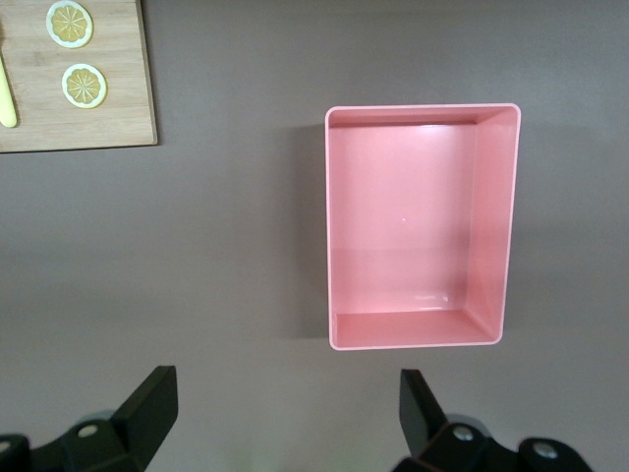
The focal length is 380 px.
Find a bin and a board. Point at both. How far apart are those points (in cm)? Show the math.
Bin: at (496, 216), depth ≈ 52.2 cm
Board: at (98, 128), depth ≈ 54.2 cm
Gap across the image ≈ 57.6 cm
Depth gap = 54.2 - 52.2 = 2.0 cm
Distance = √(gap across the image² + depth gap²) = √(57.6² + 2.0²) = 57.6 cm
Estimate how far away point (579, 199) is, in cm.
58.8
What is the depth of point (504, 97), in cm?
55.4
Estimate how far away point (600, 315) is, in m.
0.630
